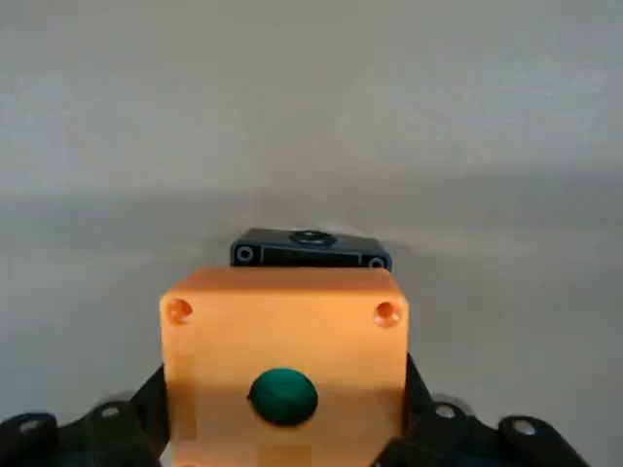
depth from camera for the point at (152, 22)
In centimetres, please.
approx. 17.4 centimetres
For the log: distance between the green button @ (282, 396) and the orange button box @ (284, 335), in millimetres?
approx. 20 millimetres
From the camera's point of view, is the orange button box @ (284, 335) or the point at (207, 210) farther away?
the point at (207, 210)
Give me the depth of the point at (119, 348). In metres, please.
approx. 0.205 metres
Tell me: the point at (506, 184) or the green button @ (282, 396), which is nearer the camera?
the green button @ (282, 396)
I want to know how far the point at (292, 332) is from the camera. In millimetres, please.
approx. 114 millimetres
